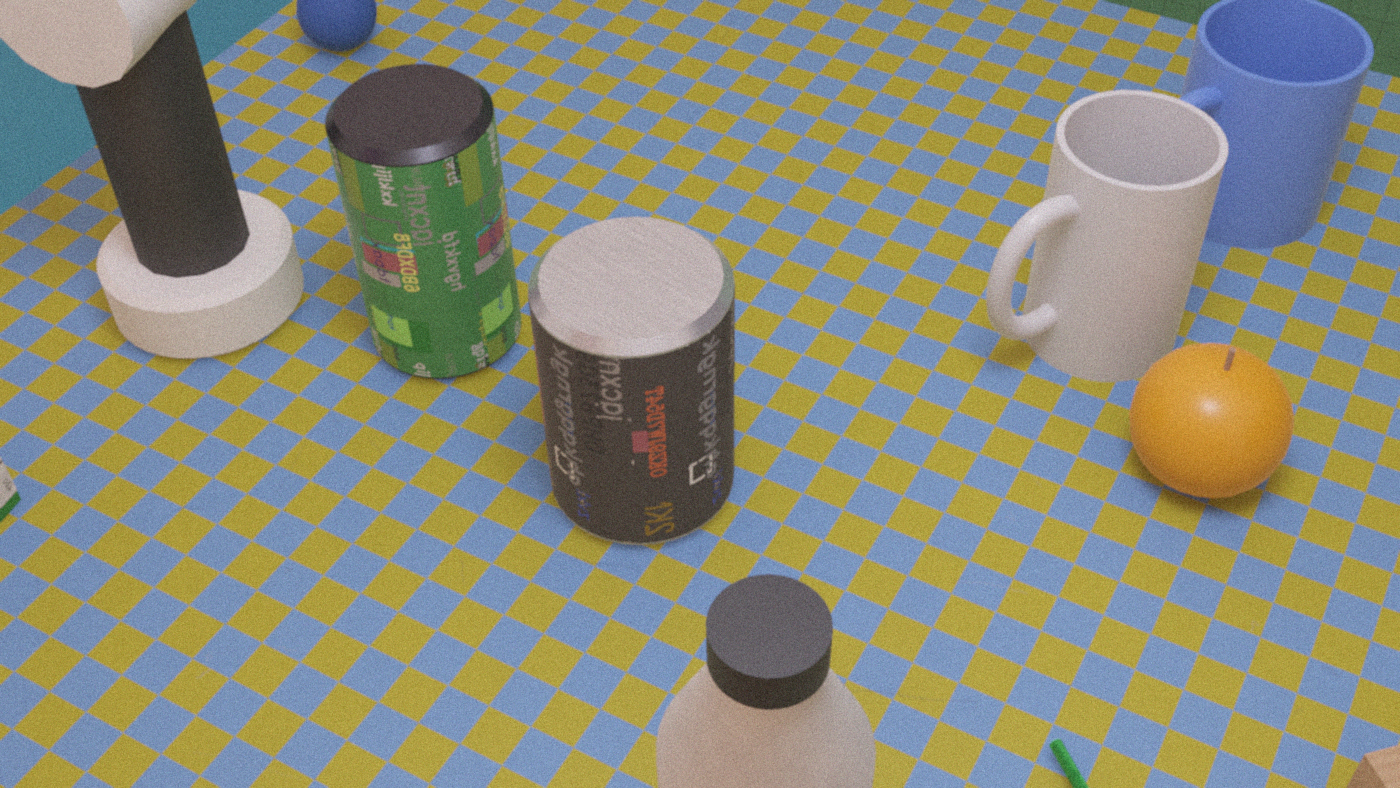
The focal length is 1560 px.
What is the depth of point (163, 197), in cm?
64.0
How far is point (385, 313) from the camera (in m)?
0.65
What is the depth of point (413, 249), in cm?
61.7
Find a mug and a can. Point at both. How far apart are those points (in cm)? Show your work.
Mug: pixel (1112, 235), depth: about 61.3 cm
Can: pixel (427, 218), depth: about 60.7 cm
Gap in the image plane: about 26.9 cm
Depth gap = 61.3 - 60.7 = 0.6 cm
Distance = sqrt(gap in the image plane^2 + depth gap^2) = sqrt(26.9^2 + 0.6^2) = 26.9 cm
